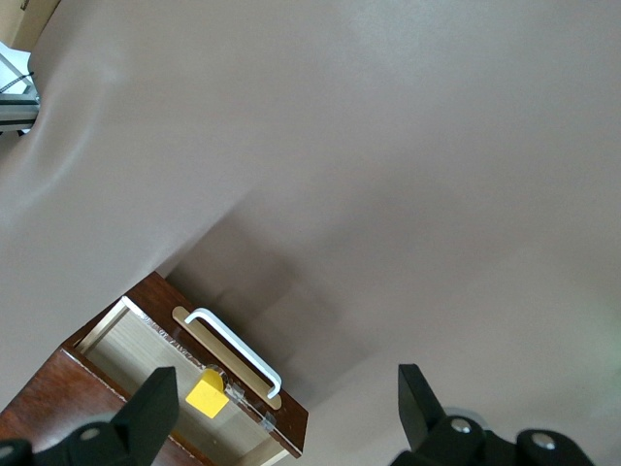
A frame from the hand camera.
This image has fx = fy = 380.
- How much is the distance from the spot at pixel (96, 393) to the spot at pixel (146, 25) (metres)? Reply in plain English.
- A straight line from the spot at pixel (96, 393) to the spot at pixel (146, 25) would be 0.514 metres long.
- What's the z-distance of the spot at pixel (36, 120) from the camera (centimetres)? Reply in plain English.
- The camera is separated from the spot at pixel (36, 120) by 60.1 centimetres.
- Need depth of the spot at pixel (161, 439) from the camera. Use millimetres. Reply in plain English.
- Along the camera's viewing axis, the spot at pixel (161, 439) is 134 millimetres out.
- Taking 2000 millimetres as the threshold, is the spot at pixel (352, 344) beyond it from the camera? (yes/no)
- no
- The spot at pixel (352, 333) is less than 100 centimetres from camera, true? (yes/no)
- yes
